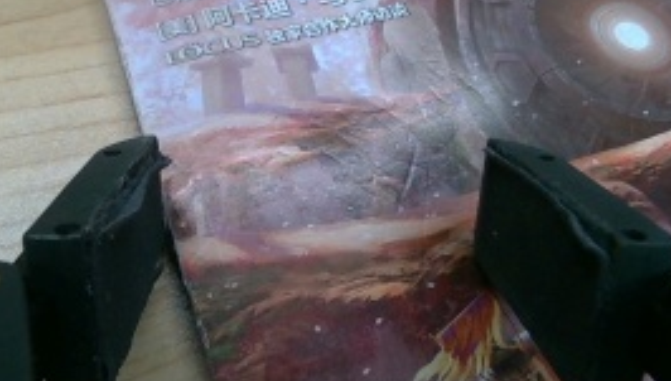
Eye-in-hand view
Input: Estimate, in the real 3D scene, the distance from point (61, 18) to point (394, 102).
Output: ~8.1 cm.
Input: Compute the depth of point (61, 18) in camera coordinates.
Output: ~12.1 cm.
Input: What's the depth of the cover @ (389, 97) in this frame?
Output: ~11.0 cm.
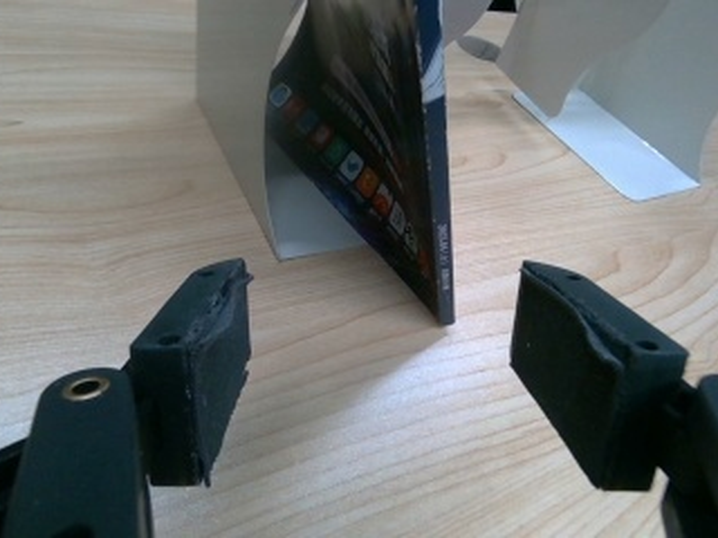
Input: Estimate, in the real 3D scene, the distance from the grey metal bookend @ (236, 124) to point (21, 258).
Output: ~10.9 cm.
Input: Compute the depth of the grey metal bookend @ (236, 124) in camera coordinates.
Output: ~22.9 cm.
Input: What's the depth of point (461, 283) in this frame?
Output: ~24.5 cm.
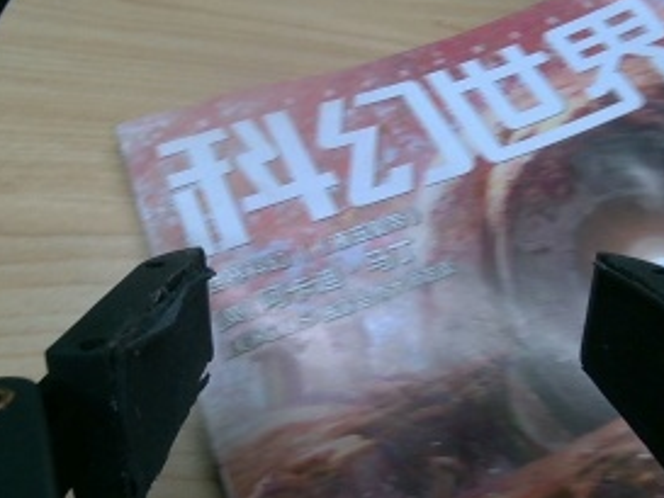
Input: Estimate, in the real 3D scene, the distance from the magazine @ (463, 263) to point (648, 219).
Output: ~6.2 cm.
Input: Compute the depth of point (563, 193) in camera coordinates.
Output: ~16.0 cm.
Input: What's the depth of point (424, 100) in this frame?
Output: ~17.7 cm.
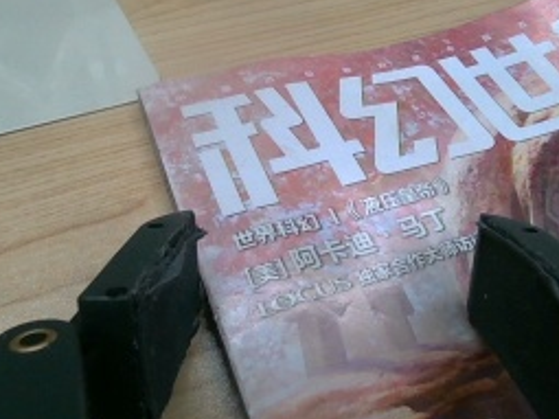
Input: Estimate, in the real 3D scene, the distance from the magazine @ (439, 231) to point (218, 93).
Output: ~7.6 cm.
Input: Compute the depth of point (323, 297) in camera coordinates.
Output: ~10.7 cm.
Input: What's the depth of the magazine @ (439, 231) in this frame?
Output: ~11.0 cm.
